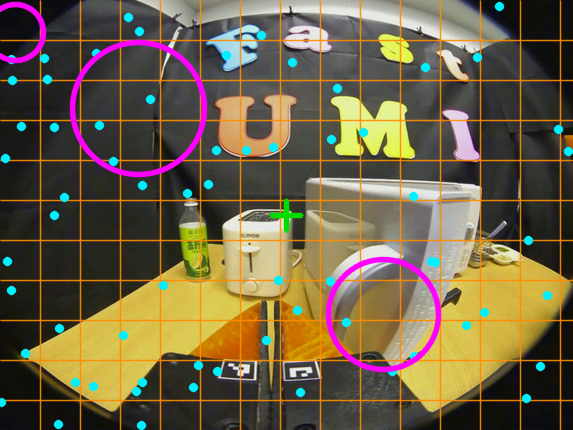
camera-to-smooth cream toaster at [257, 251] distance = 35.3 centimeters.
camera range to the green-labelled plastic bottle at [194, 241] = 39.7 centimeters.
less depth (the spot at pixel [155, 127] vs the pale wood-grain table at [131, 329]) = The pale wood-grain table at [131, 329].
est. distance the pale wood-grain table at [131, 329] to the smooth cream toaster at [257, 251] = 26.6 centimeters.
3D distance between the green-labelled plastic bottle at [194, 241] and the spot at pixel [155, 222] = 42.3 centimeters.
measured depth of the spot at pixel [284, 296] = 37.8 centimeters.
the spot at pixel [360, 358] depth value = 6.7 centimeters.
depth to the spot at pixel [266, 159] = 71.6 centimeters.
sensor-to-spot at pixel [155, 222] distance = 69.1 centimeters.
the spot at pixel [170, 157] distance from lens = 68.7 centimeters.
